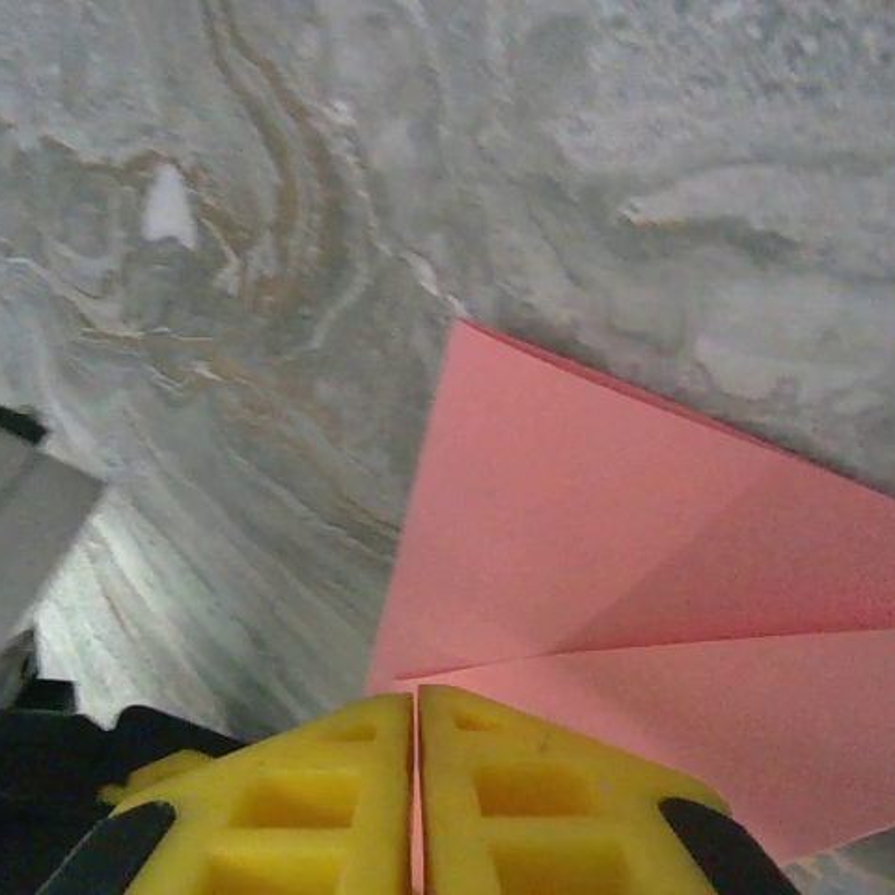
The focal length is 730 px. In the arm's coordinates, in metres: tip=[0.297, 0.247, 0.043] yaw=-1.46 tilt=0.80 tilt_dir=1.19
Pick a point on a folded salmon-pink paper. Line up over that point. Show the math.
Folded salmon-pink paper: at (649, 558)
Going straight down, the gripper lands at: (522, 667)
Gap right in the picture ≈ 0.020 m
Gap up in the picture ≈ 0.020 m
Picture right, in the arm's axes = (cos(yaw), sin(yaw)) = (cos(-1.46), sin(-1.46)) = (0.111, -0.994)
Picture up, in the arm's axes = (-sin(yaw), cos(yaw)) = (0.994, 0.111)
Move = gap right · picture right + gap up · picture up = 0.020 · (0.111, -0.994) + 0.020 · (0.994, 0.111) = (0.022, -0.018) m
Target = tip + move = (0.297, 0.247) + (0.022, -0.018) = (0.319, 0.229) m
Distance to move = √(0.022² + (-0.018)²) = 0.028 m
Lined up to begin with (within 0.02 m)? 0.028 ≥ 0.02, so no
